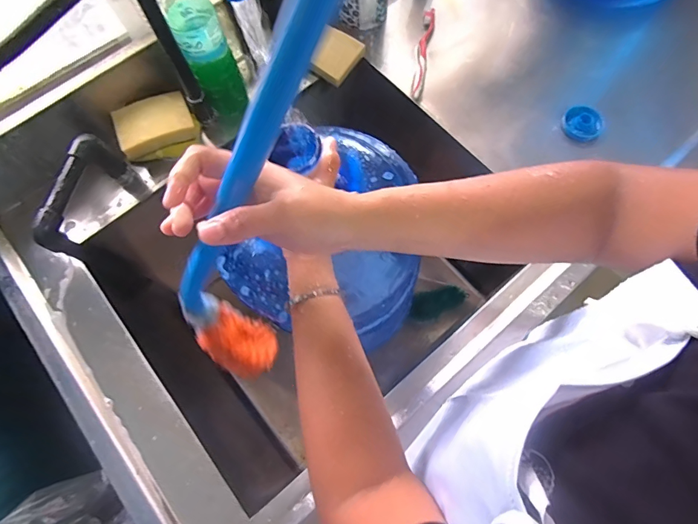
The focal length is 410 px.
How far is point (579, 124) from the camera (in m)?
0.593
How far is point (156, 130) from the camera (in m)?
0.572
